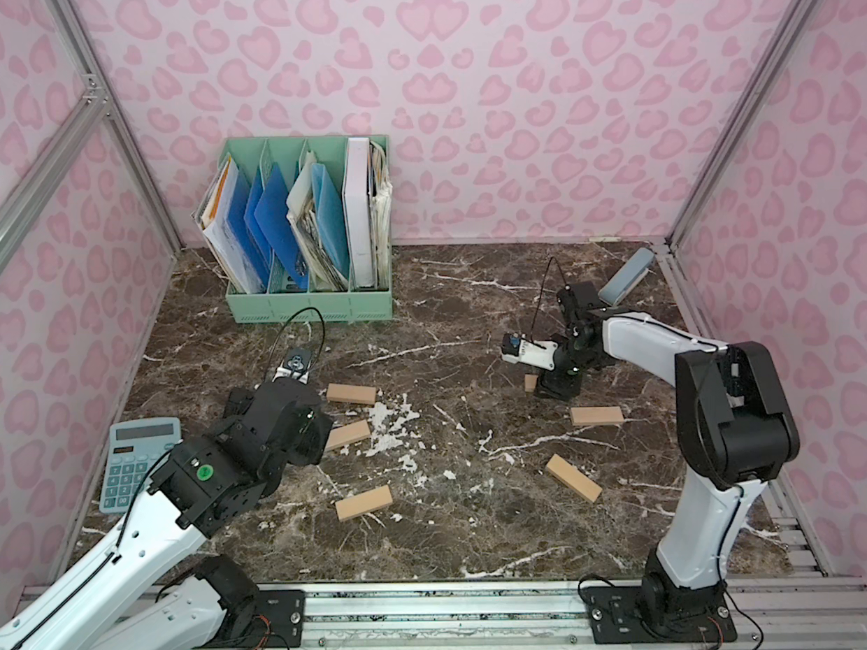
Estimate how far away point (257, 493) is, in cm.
52.9
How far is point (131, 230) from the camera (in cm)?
109.7
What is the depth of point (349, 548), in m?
0.82
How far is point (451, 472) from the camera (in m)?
0.89
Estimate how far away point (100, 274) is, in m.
1.00
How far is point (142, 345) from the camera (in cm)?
110.6
